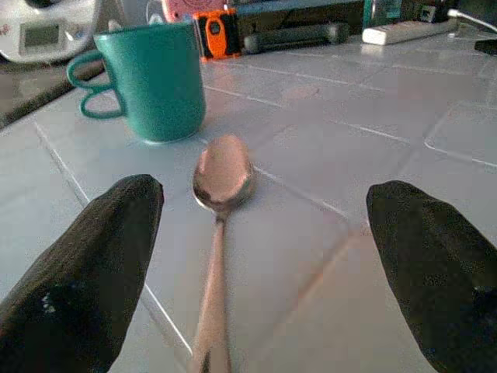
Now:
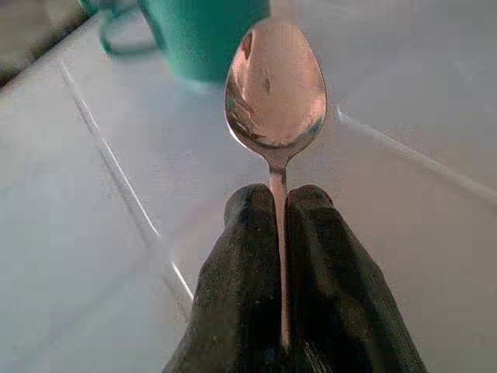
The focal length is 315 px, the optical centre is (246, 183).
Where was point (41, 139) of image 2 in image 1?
[15, 175]
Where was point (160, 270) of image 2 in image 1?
hidden
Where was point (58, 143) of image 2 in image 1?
[31, 177]
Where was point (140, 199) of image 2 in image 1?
hidden
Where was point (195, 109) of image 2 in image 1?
[145, 158]
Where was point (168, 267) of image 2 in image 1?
hidden
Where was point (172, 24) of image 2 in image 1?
[135, 99]
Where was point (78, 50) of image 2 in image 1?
[53, 116]
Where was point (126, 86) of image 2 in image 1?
[92, 142]
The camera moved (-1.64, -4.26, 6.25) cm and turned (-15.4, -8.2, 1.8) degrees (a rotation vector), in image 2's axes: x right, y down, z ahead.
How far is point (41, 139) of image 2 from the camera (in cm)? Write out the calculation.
In image 1: (15, 175)
Lens distortion: small
Corrected for the turn = (15, 175) rotated by (15.4, 8.2, -1.8) degrees = (70, 99)
Disparity in y = 99 − 139 = -40 px
Pixels from centre = 99 − 183 = -84 px
Depth = (focal length × move down − pixels from centre × move ahead) ÷ disparity = (315 × (-4.26) − (-84) × 6.25) ÷ (-40) = (-1341.9 − (-525)) ÷ (-40) = -816.9 ÷ (-40) = 20.4 cm
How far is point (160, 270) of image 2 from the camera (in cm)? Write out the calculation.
In image 1: hidden, so can't triangulate
Estimated depth ≈ 11.7 cm
